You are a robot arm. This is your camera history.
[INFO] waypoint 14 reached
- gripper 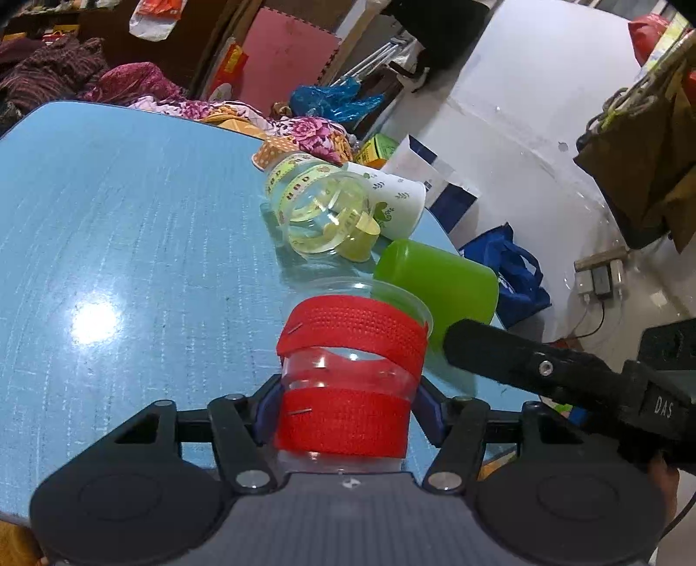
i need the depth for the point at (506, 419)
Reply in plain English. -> The point at (506, 419) appears at a camera distance of 9.1 centimeters.
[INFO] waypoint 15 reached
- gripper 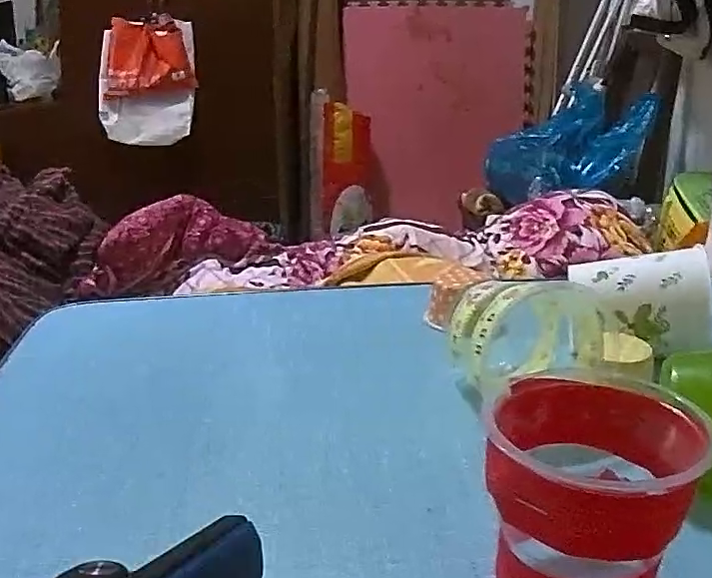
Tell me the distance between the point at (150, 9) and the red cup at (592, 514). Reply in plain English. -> Taking depth into account, the point at (150, 9) and the red cup at (592, 514) are 256.6 centimeters apart.
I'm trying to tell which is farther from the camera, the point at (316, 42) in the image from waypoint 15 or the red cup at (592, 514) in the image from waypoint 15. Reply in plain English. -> Of the pair the point at (316, 42) in the image from waypoint 15 and the red cup at (592, 514) in the image from waypoint 15, the one farther out is the point at (316, 42) in the image from waypoint 15.
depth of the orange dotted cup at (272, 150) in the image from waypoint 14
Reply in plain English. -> The camera sees the orange dotted cup at (272, 150) in the image from waypoint 14 at a depth of 29.3 centimeters.
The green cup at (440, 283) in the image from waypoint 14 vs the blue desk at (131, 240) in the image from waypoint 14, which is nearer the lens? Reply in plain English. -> Of the green cup at (440, 283) in the image from waypoint 14 and the blue desk at (131, 240) in the image from waypoint 14, the lower depth value goes to the blue desk.
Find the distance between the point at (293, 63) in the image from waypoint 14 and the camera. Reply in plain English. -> Relative to the camera, the point at (293, 63) in the image from waypoint 14 sits at a depth of 203.4 centimeters.
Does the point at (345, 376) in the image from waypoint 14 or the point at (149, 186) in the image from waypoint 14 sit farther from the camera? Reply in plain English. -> As for the point at (345, 376) in the image from waypoint 14 and the point at (149, 186) in the image from waypoint 14, the farther away is the point at (149, 186) in the image from waypoint 14.
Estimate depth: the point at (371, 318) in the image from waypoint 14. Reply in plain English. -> Judging by eye, the point at (371, 318) in the image from waypoint 14 is 11.9 centimeters from the camera.
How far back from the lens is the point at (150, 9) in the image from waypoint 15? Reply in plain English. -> The image puts the point at (150, 9) in the image from waypoint 15 at a depth of 240.5 centimeters.
